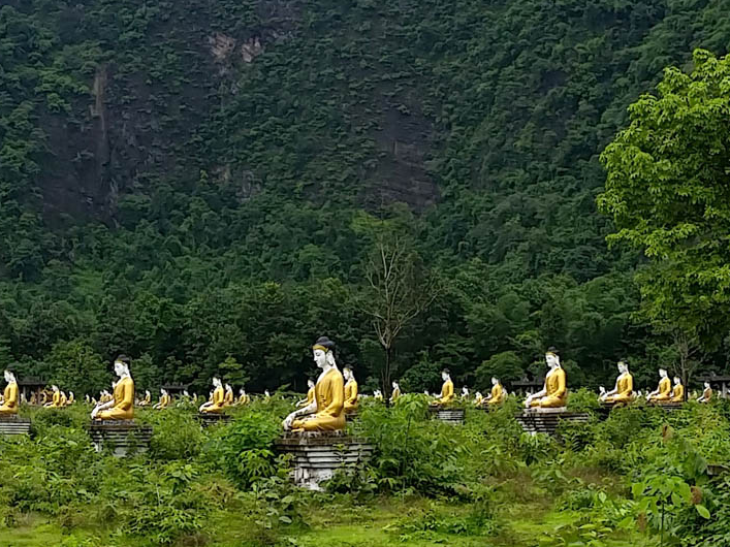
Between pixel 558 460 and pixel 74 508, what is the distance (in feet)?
21.8

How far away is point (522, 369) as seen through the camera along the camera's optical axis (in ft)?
163

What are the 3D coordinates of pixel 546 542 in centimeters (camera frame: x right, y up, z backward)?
(137, -203, -962)

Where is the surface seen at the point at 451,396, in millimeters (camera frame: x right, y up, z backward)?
(2350, -3344, -34531)

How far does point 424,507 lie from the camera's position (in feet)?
41.7

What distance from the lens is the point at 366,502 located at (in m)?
13.1

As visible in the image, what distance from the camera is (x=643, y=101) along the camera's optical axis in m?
21.4

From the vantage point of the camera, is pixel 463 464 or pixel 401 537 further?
pixel 463 464

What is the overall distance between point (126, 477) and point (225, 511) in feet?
8.61

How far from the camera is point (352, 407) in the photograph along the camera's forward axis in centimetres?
1553

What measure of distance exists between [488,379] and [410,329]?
5.65 m

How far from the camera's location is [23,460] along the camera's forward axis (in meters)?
15.9

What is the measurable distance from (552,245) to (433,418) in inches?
2114

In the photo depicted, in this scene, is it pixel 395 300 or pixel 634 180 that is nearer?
pixel 634 180

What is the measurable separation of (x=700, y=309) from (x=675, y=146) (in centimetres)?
263

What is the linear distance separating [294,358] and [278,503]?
1605 inches

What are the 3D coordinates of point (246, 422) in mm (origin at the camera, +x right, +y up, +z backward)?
(-1275, -1602, -13662)

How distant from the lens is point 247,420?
13717 mm

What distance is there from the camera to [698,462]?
8.28 metres

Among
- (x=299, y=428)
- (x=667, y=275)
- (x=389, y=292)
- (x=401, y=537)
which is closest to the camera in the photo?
(x=401, y=537)

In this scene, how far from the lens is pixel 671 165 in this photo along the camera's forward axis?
66.1 ft

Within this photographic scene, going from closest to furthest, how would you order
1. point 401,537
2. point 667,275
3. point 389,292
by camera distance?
1. point 401,537
2. point 667,275
3. point 389,292

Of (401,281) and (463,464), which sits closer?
(463,464)
